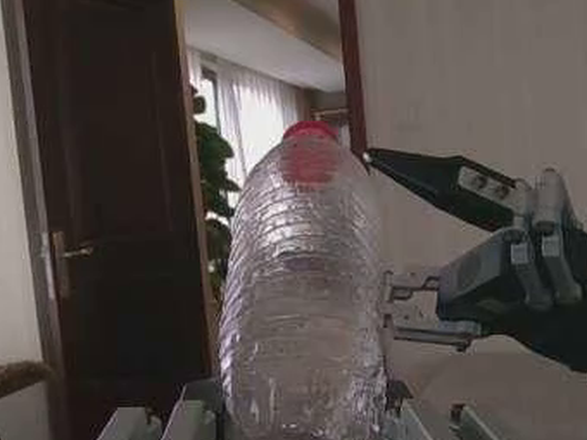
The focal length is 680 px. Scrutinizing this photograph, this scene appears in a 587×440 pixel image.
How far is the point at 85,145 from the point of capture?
97.26 inches

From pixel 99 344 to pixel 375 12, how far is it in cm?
163.4

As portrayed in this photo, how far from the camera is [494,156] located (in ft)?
8.381

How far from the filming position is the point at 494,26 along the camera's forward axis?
2520 mm

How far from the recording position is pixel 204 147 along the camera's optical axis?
10.580 feet

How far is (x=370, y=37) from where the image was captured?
8.762 ft

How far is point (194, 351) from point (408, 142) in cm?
126.8

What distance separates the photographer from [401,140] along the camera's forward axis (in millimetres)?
2653

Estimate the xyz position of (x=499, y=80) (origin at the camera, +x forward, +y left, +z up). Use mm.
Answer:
(2531, -750, 509)

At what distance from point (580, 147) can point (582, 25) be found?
0.424m

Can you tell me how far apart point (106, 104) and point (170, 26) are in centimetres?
58.4

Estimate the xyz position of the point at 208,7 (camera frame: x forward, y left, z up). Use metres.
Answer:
(3.074, 0.386, 0.957)

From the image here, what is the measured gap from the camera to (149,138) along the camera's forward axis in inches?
109.25

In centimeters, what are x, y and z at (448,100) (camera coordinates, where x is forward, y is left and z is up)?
(259.5, -57.7, 44.6)

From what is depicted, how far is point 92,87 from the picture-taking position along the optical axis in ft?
8.247

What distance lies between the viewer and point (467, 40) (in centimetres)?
255.5

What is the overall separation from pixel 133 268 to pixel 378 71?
1.225 m

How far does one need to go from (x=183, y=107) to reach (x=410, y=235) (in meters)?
1.129
